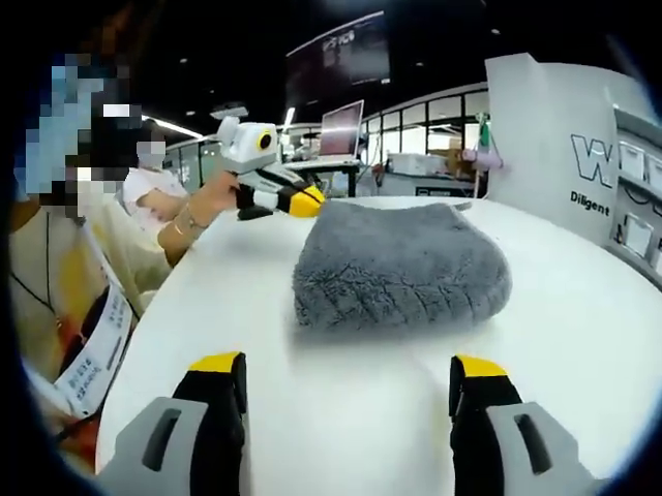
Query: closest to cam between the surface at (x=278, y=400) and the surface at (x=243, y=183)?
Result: the surface at (x=278, y=400)
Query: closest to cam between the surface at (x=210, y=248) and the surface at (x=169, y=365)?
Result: the surface at (x=169, y=365)
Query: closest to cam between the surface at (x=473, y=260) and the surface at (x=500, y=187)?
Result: the surface at (x=473, y=260)
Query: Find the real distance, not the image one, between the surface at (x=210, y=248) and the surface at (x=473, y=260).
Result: approximately 0.382 m
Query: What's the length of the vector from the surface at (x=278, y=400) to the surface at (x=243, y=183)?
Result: approximately 0.262 m
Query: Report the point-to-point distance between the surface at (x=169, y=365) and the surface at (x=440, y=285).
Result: approximately 0.217 m
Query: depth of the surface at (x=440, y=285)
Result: approximately 0.147 m
